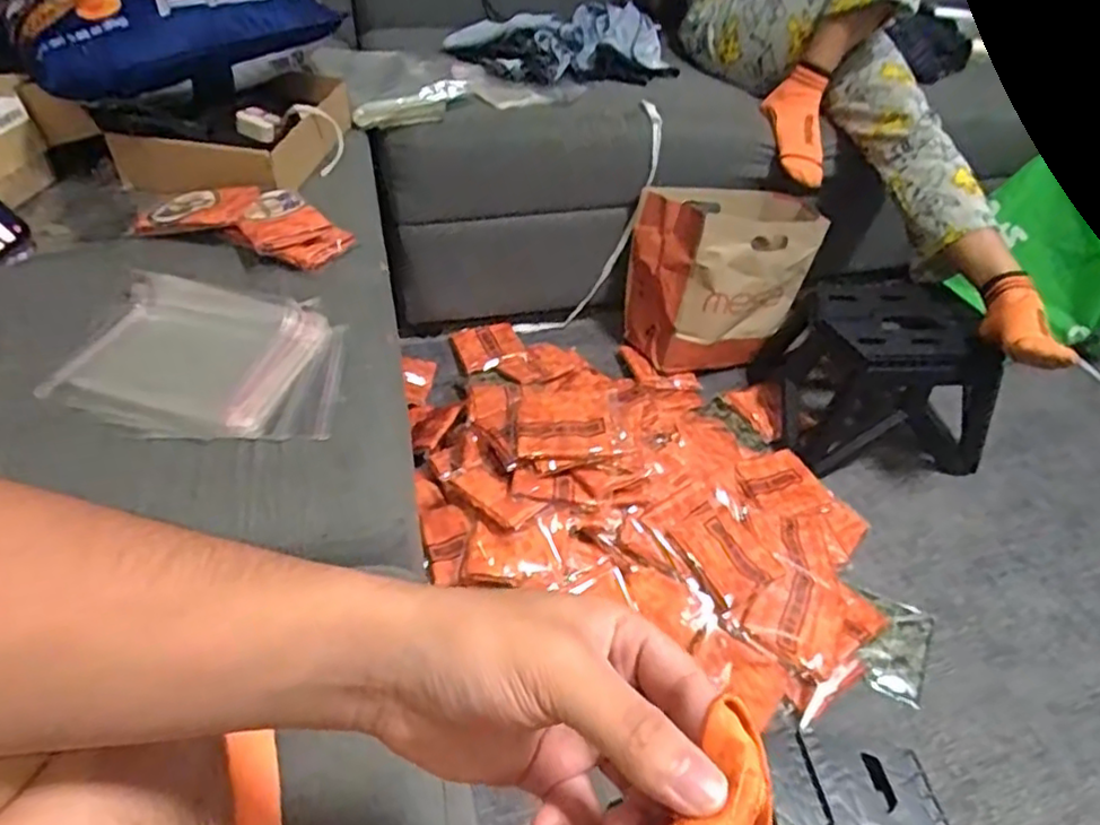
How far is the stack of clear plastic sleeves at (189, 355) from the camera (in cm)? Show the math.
Edge pixels: (46, 378), (330, 433)
Real size ≈ 27.2 cm
Size in pixels = √((330 - 46)² + (433 - 378)²) = 289 px
Focal length ≈ 700 px
Depth = focal length × real size / size in pixels = 700 × 27.2 / 289 = 65.9 cm
